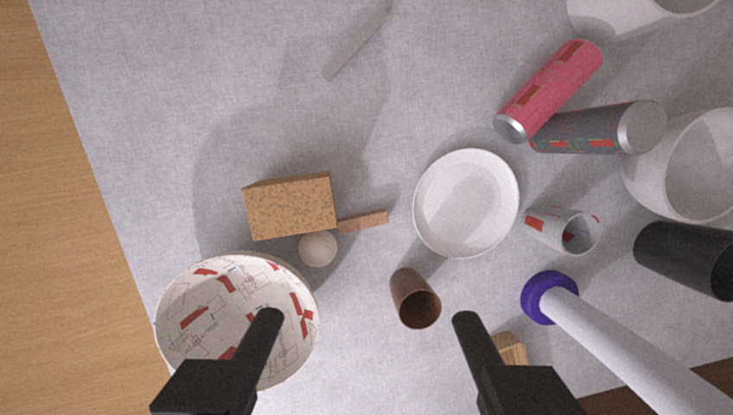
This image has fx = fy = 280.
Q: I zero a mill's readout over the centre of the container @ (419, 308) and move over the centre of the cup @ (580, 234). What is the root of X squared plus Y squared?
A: 8.8 inches.
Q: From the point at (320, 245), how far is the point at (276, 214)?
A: 2.7 inches.
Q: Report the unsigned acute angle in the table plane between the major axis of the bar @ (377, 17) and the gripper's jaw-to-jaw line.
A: 46°.
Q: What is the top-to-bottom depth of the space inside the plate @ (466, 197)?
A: 0.4 inches.
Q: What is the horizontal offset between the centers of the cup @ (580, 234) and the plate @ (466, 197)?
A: 4.9 inches.
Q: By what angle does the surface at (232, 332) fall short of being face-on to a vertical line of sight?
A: 45°.
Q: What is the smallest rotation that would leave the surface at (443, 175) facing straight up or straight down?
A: 2°.
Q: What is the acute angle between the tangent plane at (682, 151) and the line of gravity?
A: 39°.
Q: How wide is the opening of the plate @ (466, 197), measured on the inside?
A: 6.1 inches.
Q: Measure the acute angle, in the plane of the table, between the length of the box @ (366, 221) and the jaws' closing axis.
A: 12°.
